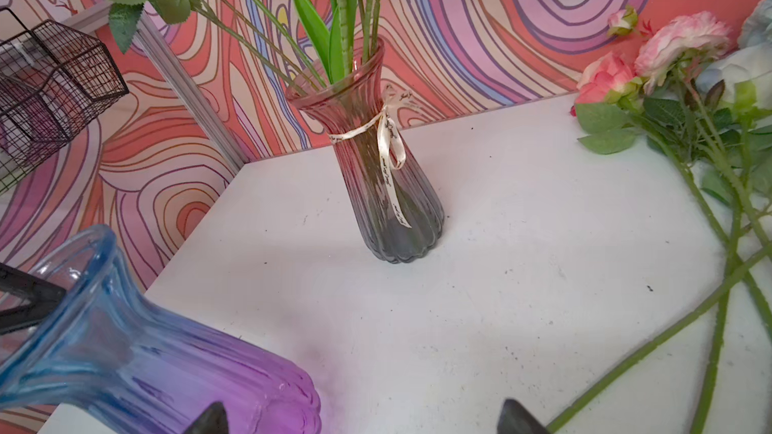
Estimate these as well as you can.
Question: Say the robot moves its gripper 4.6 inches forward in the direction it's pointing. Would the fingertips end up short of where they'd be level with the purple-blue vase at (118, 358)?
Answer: nope

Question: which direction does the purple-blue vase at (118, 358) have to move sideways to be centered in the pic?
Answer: right

